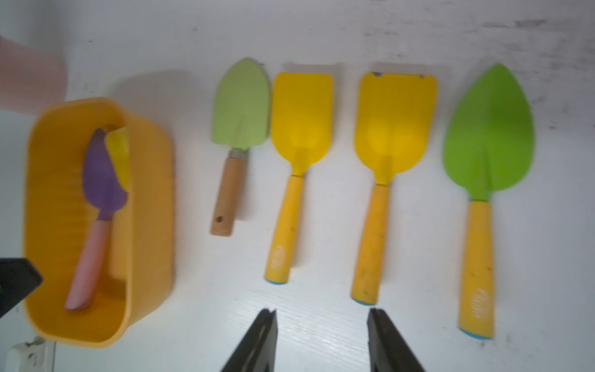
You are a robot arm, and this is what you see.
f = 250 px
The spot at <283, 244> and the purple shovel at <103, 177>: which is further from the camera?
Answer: purple shovel at <103, 177>
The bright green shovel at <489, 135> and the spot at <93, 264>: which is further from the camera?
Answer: spot at <93, 264>
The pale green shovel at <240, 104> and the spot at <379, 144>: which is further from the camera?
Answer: pale green shovel at <240, 104>
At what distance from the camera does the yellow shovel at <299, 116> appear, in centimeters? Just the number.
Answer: 26.0
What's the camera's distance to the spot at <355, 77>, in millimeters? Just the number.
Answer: 258
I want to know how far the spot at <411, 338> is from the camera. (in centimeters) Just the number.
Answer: 23.3
